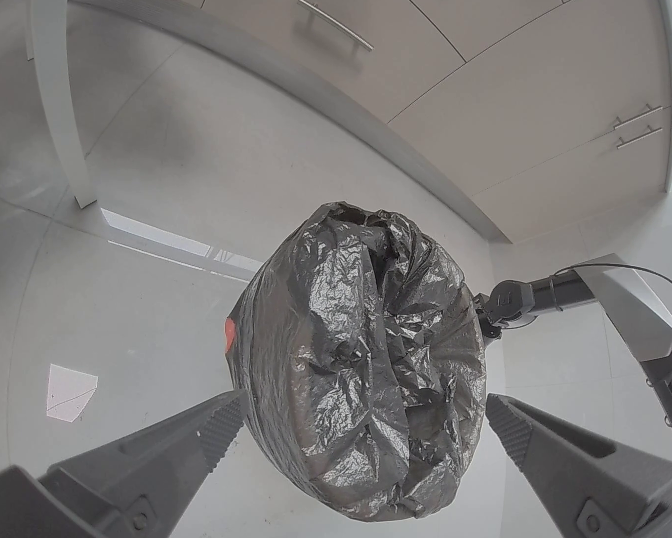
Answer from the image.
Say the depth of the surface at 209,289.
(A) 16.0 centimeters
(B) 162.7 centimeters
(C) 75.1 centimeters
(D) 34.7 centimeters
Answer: D
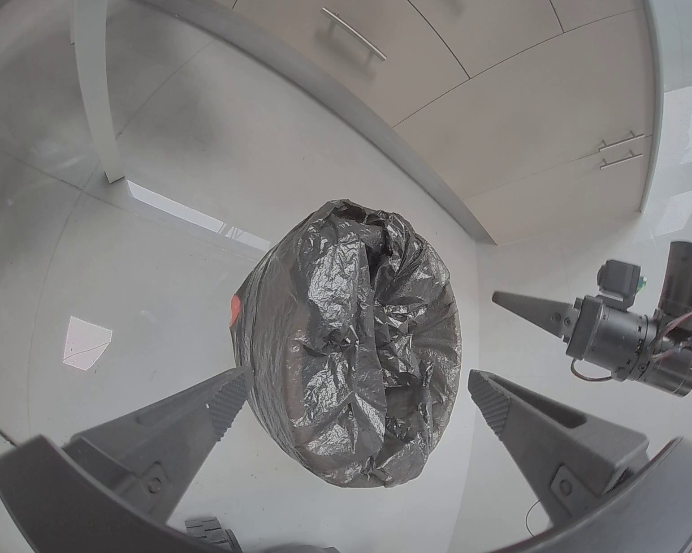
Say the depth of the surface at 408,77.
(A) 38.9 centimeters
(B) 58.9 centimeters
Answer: A
